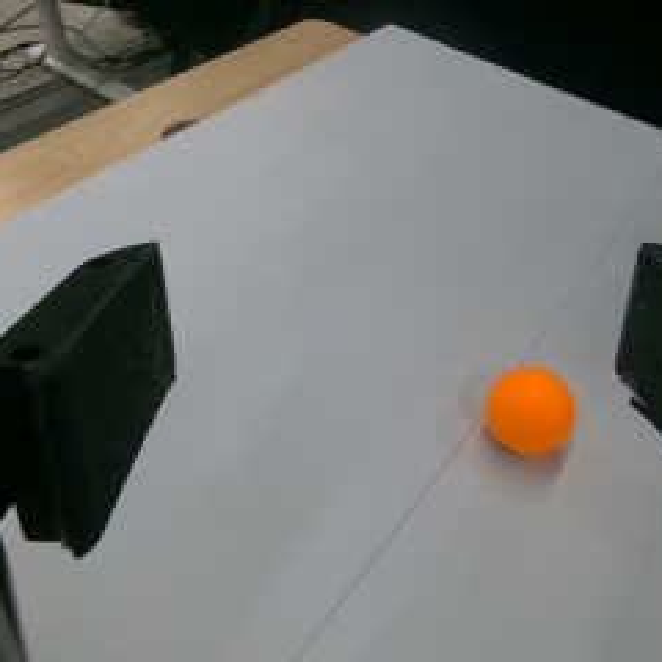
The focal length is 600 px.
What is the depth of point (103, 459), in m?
0.08
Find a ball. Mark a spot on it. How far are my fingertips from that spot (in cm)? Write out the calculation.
Where the fingertips would meet: at (384, 305), depth: about 10.8 cm
Ball: at (530, 409), depth: about 25.8 cm
Ahead = object depth - fingertip depth = 25.8 - 10.8 = 15.0 cm
Right of the fingertips: about 7.0 cm
Down from the fingertips: about 3.8 cm
Total distance = sqrt(ahead^2 + right^2 + down^2) = sqrt(15.0^2 + 7.0^2 + 3.8^2) = 17.0 cm
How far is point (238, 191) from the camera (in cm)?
40.1
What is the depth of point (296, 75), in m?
0.52
